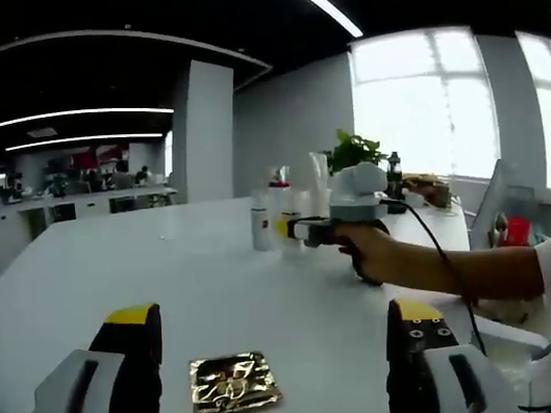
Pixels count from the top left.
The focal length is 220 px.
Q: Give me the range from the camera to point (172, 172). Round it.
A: About 304cm from the camera.
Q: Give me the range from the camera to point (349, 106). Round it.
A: About 236cm from the camera.
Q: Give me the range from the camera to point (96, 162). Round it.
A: About 355cm from the camera.
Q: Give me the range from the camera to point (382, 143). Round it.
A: About 220cm from the camera.
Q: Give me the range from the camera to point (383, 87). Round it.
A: About 204cm from the camera.
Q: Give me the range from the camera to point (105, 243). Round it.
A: About 42cm from the camera.
